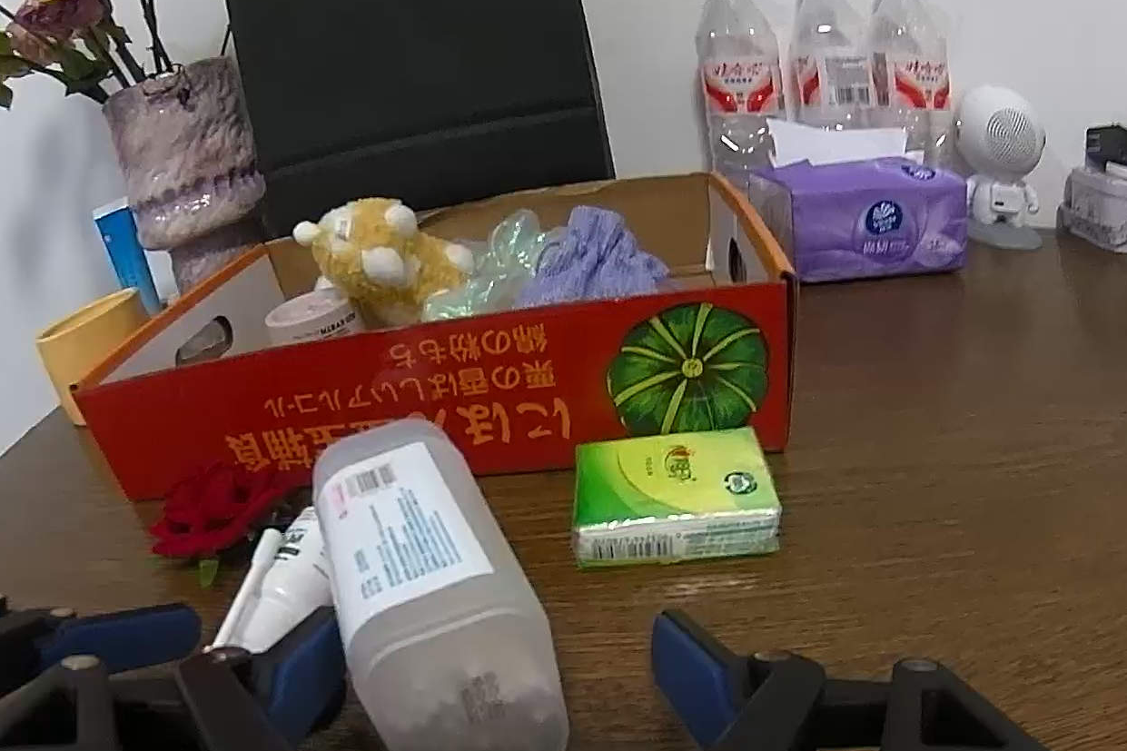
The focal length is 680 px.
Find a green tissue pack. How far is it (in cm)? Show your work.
Location: (674, 495)
Edges: (573, 507), (776, 488)
Apparent size = sqrt((776 - 573)**2 + (507 - 488)**2) = 204 px
Actual size ~ 6.6 cm
Distance from the camera = focal length * actual size / apparent size = 680 * 6.6 / 204 = 22.0 cm
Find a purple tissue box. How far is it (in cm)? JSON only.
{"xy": [865, 223], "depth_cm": 36.1}
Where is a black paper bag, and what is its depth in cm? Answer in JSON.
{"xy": [410, 33], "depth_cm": 38.7}
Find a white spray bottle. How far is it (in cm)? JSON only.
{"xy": [291, 568], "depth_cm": 20.2}
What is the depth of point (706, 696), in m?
0.103
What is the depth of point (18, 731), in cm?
6.3
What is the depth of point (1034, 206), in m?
0.404
